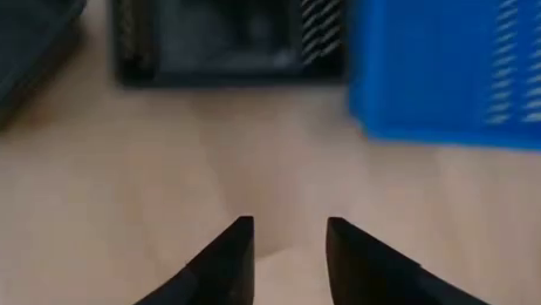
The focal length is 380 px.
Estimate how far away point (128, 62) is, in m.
0.218
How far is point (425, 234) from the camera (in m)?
0.247
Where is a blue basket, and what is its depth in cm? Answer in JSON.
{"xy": [472, 35], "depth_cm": 25.1}
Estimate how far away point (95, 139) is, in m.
0.221
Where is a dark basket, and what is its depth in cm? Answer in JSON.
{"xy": [225, 21], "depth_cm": 22.9}
